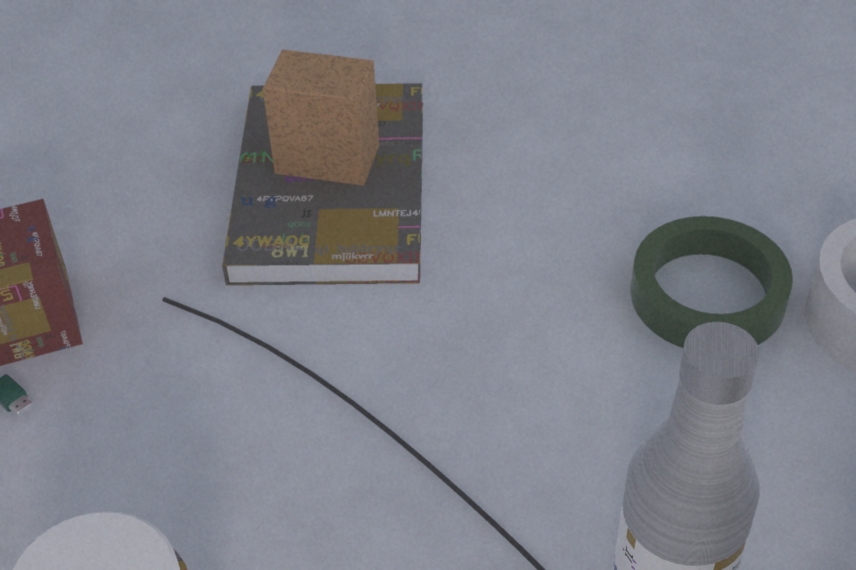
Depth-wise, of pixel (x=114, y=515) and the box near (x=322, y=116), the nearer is pixel (x=114, y=515).
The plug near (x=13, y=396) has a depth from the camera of 0.805 meters.
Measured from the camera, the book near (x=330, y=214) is 0.896 meters away.
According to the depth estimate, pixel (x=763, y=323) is 0.818 meters from the camera.
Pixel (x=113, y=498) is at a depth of 0.764 meters.
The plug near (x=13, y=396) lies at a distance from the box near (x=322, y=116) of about 0.268 meters.
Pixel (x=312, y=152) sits 0.902 meters from the camera.
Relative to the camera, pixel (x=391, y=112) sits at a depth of 0.969 meters.
